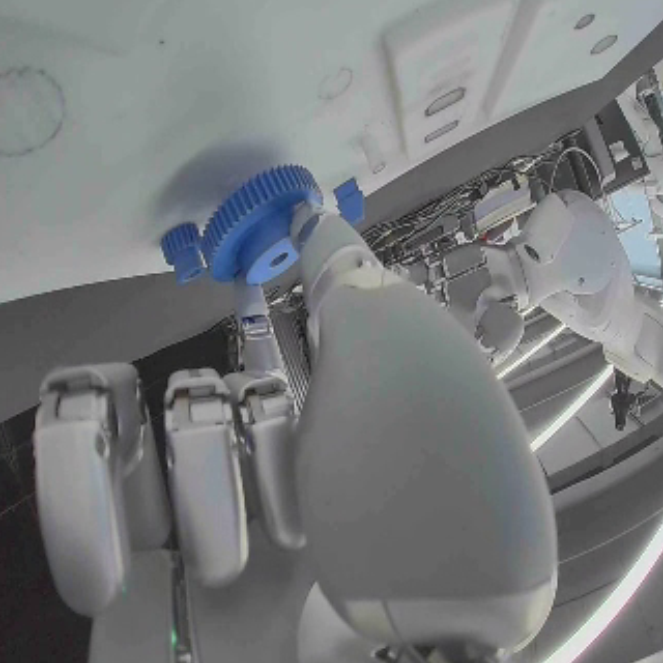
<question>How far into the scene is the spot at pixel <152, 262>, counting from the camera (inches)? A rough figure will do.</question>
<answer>6 in</answer>
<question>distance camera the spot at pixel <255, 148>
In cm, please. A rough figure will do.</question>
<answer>11 cm</answer>
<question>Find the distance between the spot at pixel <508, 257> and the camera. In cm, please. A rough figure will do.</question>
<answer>25 cm</answer>
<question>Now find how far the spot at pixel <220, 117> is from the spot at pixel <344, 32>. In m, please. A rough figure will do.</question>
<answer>0.05 m</answer>
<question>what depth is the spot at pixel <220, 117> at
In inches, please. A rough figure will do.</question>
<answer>3 in</answer>
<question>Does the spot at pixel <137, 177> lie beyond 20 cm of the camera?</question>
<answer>nope</answer>
